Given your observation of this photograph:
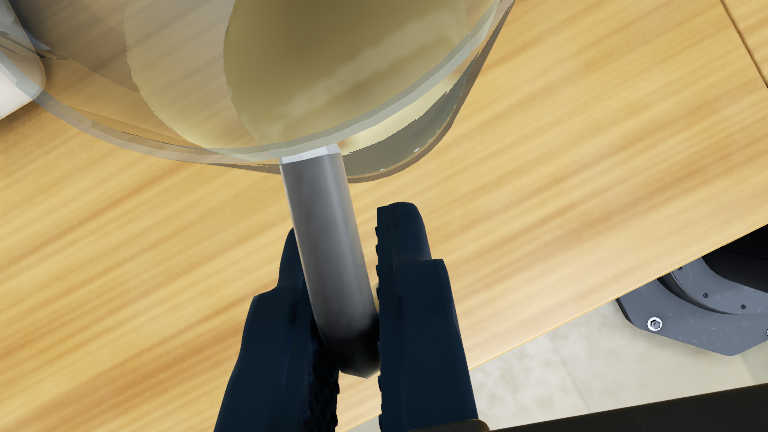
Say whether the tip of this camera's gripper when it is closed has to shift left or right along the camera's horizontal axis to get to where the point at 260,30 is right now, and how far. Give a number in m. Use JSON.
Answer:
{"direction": "left", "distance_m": 0.040}

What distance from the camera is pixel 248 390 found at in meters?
0.099

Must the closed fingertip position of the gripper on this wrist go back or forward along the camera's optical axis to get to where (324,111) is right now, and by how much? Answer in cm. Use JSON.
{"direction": "forward", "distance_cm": 6.5}

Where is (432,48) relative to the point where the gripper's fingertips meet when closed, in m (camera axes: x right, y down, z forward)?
(0.024, -0.068, 0.059)

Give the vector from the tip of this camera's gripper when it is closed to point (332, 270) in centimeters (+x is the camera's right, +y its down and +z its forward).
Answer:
(-0.3, 0.3, -4.8)

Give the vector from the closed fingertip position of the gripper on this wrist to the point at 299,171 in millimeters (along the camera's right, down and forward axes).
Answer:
(-9, -15, -49)

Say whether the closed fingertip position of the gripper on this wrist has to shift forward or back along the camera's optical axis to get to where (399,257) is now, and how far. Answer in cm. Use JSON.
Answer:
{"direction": "back", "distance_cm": 3.0}

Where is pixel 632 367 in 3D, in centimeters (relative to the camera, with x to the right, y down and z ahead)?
(49.6, 30.2, 117.2)

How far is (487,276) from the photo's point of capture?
12.47 inches

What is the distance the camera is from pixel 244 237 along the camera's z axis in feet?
1.079

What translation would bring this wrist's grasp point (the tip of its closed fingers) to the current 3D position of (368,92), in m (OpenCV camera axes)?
(0.001, -0.053, 0.062)

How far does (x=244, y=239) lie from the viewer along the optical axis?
329mm

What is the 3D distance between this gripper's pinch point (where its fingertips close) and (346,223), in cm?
4.7

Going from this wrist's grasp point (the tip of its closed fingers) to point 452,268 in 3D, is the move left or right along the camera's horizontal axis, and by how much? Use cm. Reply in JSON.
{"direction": "right", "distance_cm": 4.3}

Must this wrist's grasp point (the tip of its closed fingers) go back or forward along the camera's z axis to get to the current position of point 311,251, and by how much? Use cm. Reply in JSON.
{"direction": "back", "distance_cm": 4.7}

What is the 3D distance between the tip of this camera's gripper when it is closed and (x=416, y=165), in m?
0.168

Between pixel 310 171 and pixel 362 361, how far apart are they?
3.8 cm

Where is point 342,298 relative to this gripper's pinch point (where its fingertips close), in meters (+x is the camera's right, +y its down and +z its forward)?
(-0.001, 0.008, -0.048)
